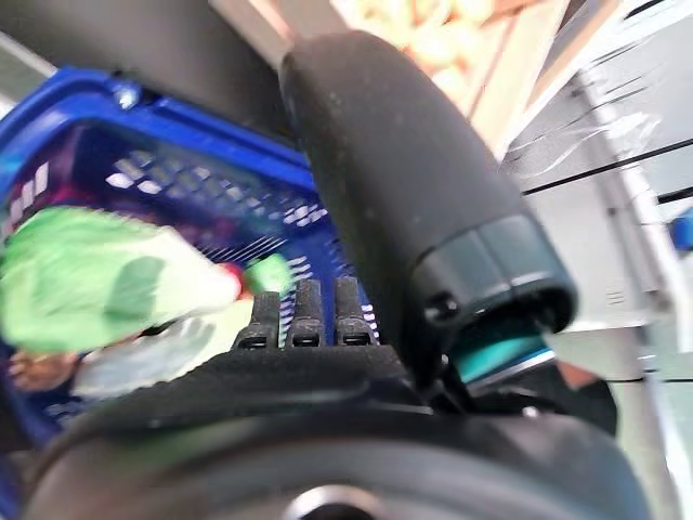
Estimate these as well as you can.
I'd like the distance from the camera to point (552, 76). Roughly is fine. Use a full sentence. Seen from the camera, point (552, 76) lies at a depth of 0.39 metres.
